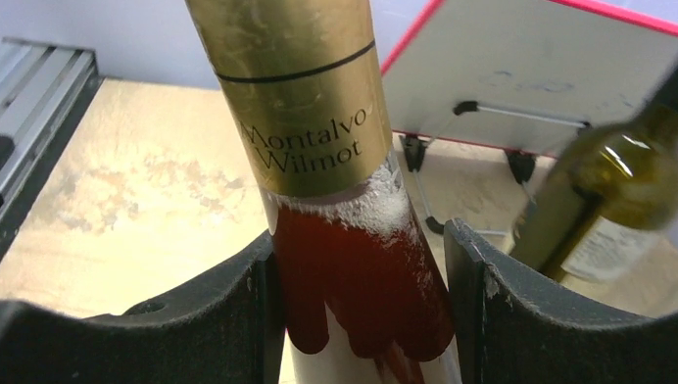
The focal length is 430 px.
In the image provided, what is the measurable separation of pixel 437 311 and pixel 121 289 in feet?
0.987

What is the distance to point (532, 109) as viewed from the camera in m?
0.401

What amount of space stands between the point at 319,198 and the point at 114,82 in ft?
1.773

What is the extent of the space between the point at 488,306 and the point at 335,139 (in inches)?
1.91

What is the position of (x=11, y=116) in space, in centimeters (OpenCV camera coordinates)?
(-33.4, -7.8, 46.0)

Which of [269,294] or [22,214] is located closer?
[269,294]

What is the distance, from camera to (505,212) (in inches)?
19.26

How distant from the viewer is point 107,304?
0.329 meters

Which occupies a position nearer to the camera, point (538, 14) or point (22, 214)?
point (538, 14)

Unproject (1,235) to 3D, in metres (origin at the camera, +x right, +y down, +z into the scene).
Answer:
(-0.266, 0.034, 0.358)

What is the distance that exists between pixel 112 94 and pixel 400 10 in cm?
37.7

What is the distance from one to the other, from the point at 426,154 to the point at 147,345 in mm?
519

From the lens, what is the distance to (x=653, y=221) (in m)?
0.214

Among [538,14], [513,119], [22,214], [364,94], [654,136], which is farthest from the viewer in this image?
[513,119]

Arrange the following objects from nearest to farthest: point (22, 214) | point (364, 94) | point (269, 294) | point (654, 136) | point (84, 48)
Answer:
point (364, 94)
point (269, 294)
point (654, 136)
point (22, 214)
point (84, 48)

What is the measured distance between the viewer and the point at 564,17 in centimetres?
24.9

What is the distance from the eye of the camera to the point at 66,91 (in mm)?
506

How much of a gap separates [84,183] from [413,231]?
39.8 cm

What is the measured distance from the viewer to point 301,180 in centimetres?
9.1

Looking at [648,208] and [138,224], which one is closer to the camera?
[648,208]

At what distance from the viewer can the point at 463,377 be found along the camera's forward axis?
0.117m

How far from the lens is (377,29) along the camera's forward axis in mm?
581

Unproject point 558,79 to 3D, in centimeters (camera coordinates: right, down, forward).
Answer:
(18.2, -9.3, 33.4)
